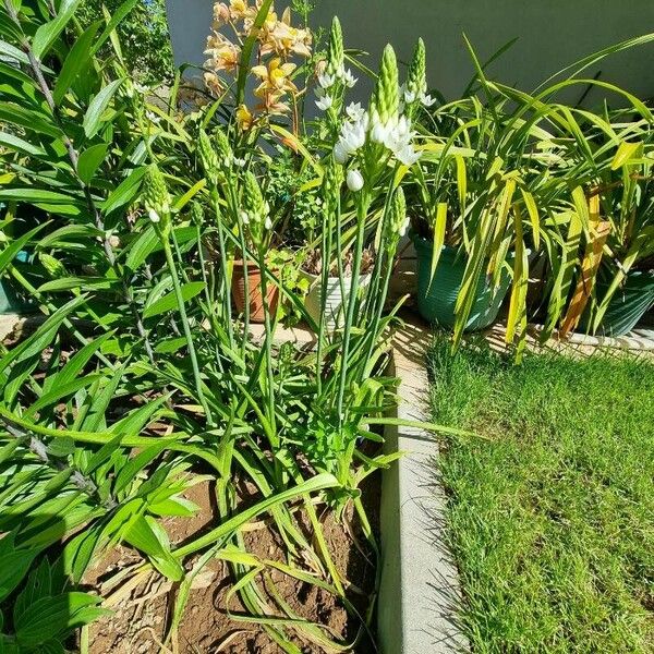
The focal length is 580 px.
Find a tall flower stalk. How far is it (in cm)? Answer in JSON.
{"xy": [162, 229], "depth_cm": 90.5}
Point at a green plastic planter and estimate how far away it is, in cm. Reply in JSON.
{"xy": [450, 288], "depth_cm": 158.6}
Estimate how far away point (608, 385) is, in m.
1.43
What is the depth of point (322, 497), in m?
1.18
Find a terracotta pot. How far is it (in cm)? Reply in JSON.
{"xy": [253, 291], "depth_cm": 167.8}
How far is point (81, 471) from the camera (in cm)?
100.0
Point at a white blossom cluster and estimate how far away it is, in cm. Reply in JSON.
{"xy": [376, 134], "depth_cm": 71.5}
